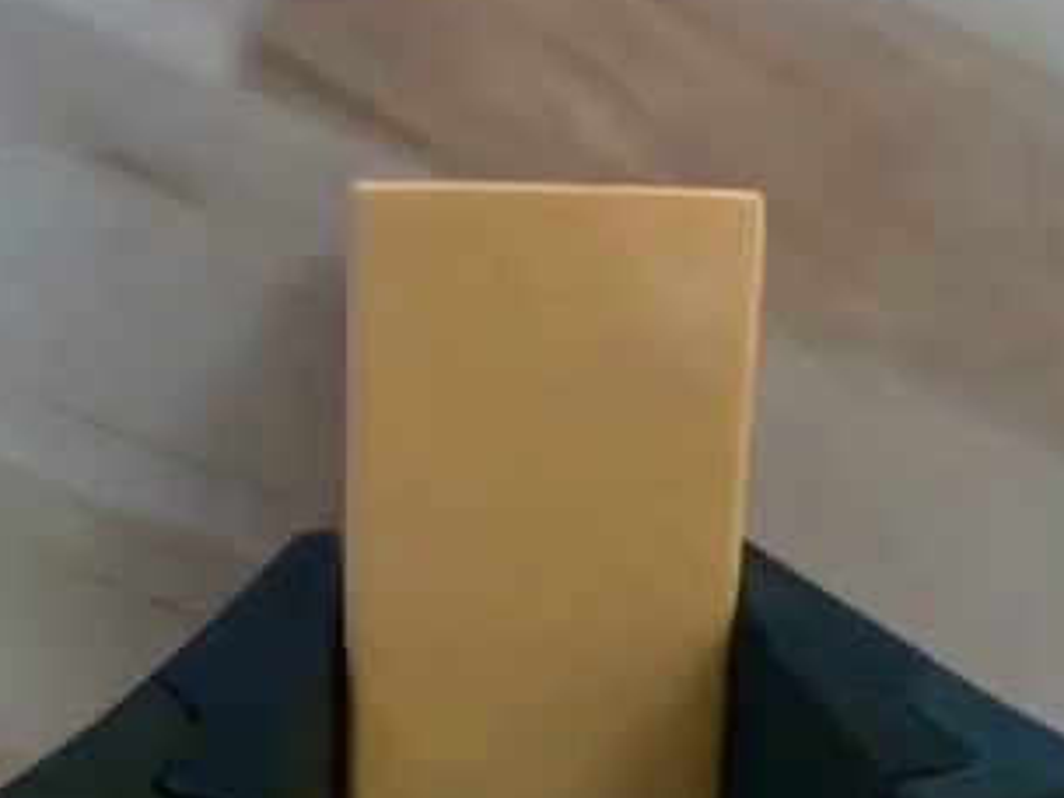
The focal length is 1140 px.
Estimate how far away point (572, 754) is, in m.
0.084
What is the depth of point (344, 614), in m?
0.089
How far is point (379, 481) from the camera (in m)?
0.080
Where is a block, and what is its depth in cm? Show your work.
Position in the image: (551, 295)
Edges: (346, 568), (735, 574)
Size in pixels = sqrt((735 - 346)^2 + (574 - 568)^2) = 389 px
Physical size ≈ 2.8 cm
Distance = focal length * physical size / size in pixels = 1140 * 2.8 / 389 = 8.2 cm
